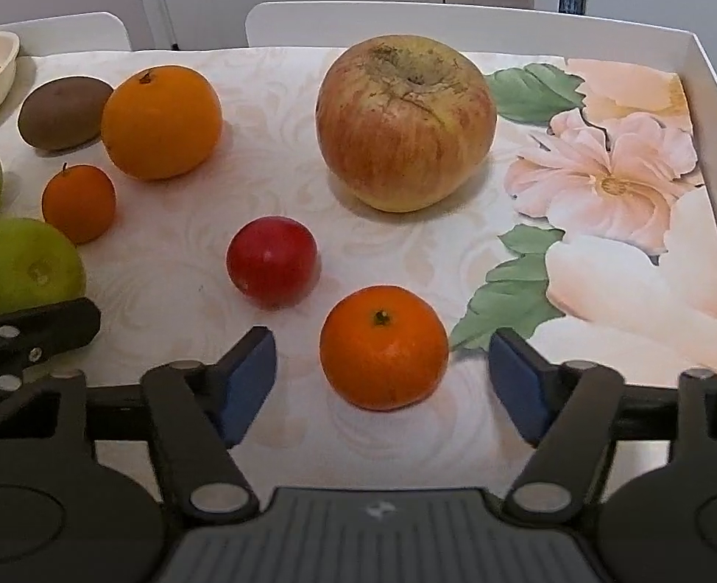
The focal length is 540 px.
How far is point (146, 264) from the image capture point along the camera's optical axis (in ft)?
0.736

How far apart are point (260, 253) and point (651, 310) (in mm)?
142

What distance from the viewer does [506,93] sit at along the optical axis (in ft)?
0.898

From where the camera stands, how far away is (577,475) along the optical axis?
0.212 ft

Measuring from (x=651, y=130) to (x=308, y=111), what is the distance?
0.599 ft

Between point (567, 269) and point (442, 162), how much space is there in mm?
63

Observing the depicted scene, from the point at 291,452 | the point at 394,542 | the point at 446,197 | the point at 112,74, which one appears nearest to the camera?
the point at 394,542

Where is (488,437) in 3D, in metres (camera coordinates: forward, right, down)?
(0.162, 0.039, 0.046)

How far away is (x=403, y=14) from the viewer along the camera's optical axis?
0.285 m

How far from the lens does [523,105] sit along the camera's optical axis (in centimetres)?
26.7

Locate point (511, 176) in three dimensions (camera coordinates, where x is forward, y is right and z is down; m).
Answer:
(0.234, 0.068, -0.050)

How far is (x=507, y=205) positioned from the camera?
0.734ft

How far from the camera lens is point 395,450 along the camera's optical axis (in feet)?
0.534

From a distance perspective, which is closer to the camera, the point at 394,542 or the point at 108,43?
the point at 394,542

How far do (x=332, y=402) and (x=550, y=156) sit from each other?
15.3 centimetres

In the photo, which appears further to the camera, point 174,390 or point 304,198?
point 304,198

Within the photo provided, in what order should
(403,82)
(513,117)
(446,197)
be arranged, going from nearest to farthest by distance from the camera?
(403,82) < (446,197) < (513,117)

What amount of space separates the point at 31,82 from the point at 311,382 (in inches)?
14.37

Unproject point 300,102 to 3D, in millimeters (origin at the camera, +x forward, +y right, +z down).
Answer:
(291, -33, -104)

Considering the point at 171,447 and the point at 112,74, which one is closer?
the point at 171,447

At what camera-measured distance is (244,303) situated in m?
0.206

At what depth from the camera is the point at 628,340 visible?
0.174m

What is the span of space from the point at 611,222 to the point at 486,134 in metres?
0.067
